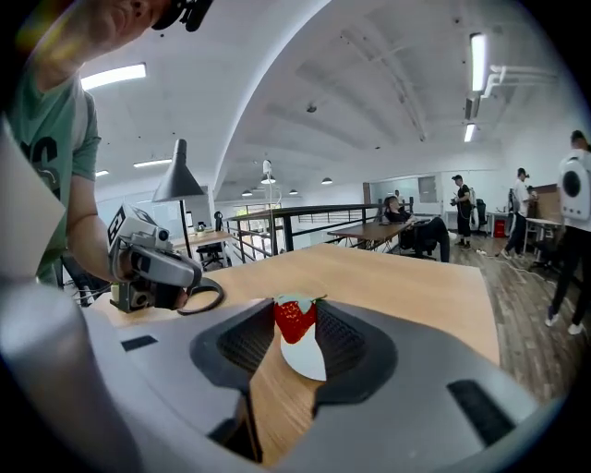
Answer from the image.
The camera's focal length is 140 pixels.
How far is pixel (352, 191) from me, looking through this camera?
Looks like 632.2 centimeters.
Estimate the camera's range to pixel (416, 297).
The camera is 24.7 centimeters from pixel (416, 297).
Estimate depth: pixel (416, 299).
About 24.3 centimeters from the camera.
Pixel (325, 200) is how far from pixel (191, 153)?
622.4 centimeters or so.
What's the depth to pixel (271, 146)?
466.3 centimeters, roughly.
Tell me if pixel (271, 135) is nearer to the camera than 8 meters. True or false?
true
